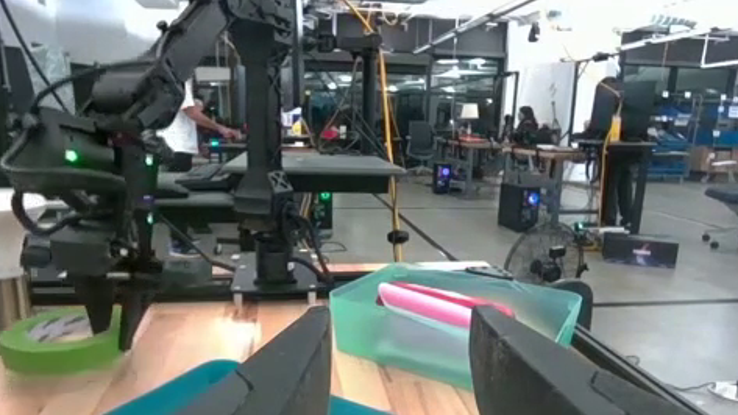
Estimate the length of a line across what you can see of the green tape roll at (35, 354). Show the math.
Actual span ≈ 11.4 cm
Edge pixels: (0, 340), (117, 340)
Apparent span = 117 − 0 = 117 px
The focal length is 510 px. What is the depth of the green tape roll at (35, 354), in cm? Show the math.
Distance = focal length × actual span ÷ apparent span = 510 × 11.4 ÷ 117 = 49.7 cm
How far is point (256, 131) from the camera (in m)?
0.69
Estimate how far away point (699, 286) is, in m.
3.41
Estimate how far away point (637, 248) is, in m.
3.78
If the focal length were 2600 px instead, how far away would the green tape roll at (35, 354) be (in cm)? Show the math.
Distance = focal length × actual span ÷ apparent span = 2600 × 11.4 ÷ 117 = 253.3 cm
